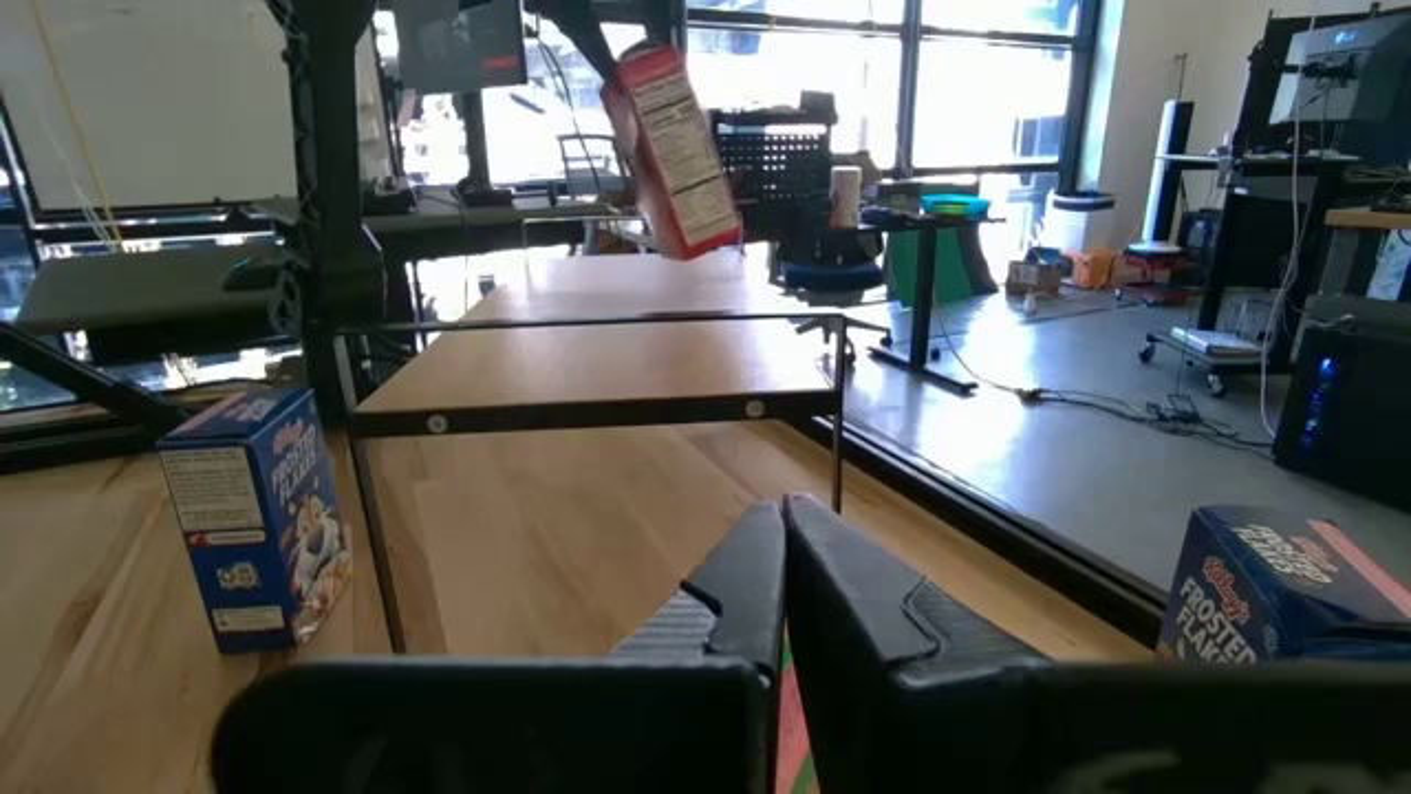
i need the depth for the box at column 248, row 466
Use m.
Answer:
About 0.333 m.
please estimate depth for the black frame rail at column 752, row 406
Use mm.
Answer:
About 292 mm.
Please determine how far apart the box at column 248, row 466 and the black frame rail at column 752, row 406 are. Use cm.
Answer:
About 24.0 cm.
